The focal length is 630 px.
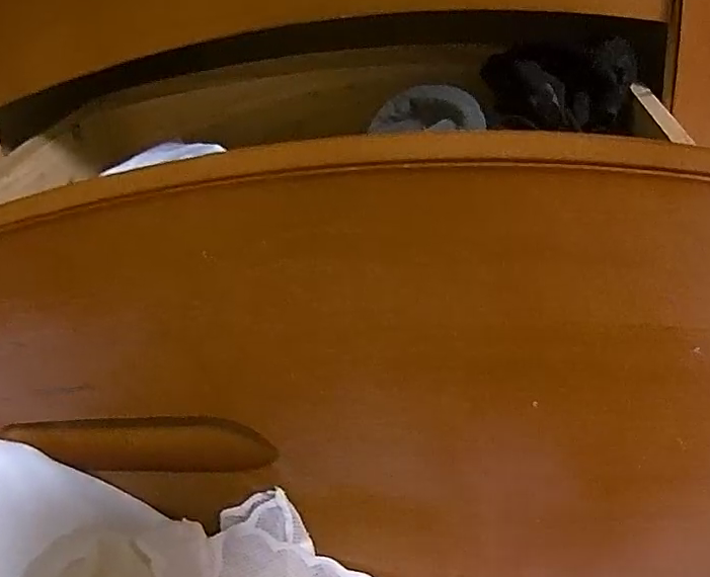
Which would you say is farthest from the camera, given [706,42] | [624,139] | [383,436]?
[706,42]

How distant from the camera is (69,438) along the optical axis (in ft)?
0.551

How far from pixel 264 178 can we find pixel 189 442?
81mm

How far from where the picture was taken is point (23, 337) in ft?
0.484

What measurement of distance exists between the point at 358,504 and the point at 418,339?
6.1cm

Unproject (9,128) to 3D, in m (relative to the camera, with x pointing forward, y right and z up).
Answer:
(0.356, -0.222, 0.121)

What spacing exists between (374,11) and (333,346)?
0.677 feet

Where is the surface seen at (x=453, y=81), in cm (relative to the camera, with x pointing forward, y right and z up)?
(38.1, 5.7, 13.6)

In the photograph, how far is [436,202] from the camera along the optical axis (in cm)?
11.3

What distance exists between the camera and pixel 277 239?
12.2 cm

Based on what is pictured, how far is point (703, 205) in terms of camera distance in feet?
0.332

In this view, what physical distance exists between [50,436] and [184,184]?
0.098 metres

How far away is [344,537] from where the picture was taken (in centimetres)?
17.3

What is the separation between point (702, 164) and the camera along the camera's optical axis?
10.1cm

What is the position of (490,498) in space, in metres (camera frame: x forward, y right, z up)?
(0.154, 0.036, -0.055)

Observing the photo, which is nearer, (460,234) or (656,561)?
(460,234)

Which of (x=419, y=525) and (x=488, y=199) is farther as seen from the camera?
(x=419, y=525)

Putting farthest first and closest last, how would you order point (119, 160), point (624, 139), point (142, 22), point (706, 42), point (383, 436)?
point (119, 160) > point (142, 22) > point (706, 42) > point (383, 436) > point (624, 139)

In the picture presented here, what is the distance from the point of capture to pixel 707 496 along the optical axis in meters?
0.139

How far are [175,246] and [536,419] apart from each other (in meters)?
0.089

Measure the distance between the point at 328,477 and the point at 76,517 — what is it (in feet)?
0.255

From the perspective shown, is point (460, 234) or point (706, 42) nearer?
point (460, 234)

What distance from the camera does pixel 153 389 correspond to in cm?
15.1
